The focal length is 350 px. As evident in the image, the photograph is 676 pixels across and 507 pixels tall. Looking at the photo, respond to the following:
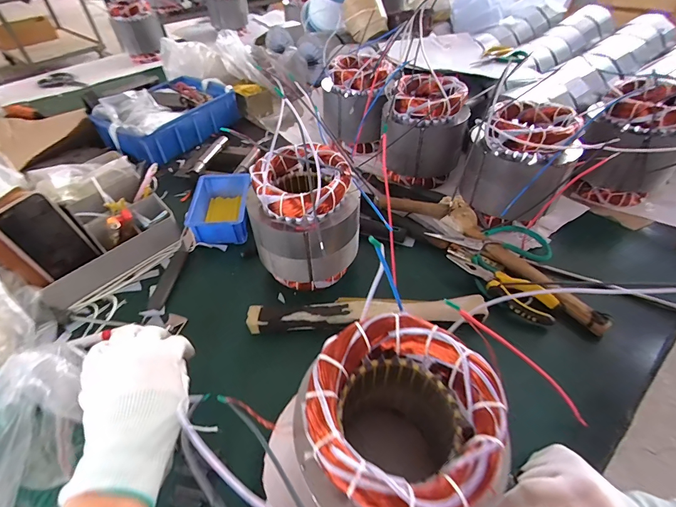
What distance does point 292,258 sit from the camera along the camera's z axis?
0.480 meters

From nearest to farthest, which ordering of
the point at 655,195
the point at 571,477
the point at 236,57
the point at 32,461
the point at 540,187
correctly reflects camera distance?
the point at 571,477, the point at 32,461, the point at 540,187, the point at 655,195, the point at 236,57

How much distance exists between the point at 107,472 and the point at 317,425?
6.22 inches

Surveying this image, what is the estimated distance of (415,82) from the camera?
0.707 m

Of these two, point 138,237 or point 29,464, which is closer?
point 29,464

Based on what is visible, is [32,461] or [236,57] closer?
[32,461]

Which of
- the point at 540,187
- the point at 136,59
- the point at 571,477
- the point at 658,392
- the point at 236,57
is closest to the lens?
the point at 571,477

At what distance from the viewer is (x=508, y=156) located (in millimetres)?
556

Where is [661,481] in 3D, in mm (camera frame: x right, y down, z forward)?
(861, 608, 980)

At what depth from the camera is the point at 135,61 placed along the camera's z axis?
4.237 feet

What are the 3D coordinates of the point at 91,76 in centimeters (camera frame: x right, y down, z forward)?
(-88.6, -63.4, 121.4)

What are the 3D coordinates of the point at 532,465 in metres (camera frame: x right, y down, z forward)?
(0.184, 0.202, 0.345)

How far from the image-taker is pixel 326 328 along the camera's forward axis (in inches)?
19.45

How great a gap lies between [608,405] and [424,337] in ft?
1.027

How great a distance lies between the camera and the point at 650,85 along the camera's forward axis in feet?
2.040

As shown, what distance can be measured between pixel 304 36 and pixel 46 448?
1151 millimetres

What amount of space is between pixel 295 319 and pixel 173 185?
45.1 cm

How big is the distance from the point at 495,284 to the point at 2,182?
2.416 feet

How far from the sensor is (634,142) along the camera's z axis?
0.572 metres

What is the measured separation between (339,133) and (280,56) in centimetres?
44.3

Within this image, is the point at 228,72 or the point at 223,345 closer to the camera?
the point at 223,345

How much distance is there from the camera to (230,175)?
0.691m

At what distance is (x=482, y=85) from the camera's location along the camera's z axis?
2.627 ft
